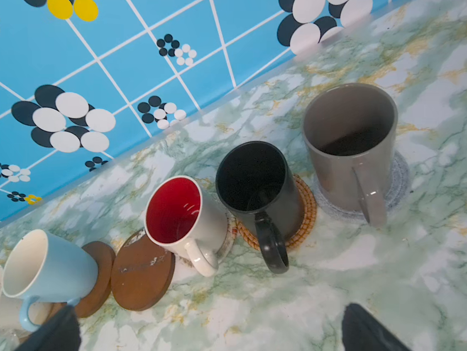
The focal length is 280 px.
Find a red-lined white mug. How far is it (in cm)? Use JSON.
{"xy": [204, 223], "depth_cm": 32.7}
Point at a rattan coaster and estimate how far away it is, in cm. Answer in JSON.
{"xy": [309, 204], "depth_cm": 35.1}
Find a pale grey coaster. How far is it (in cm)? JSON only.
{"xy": [401, 173], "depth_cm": 31.9}
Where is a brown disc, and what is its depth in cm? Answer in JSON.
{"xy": [143, 266], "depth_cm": 41.0}
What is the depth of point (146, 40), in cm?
45.9
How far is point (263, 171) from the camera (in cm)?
35.6
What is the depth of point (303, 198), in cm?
35.8
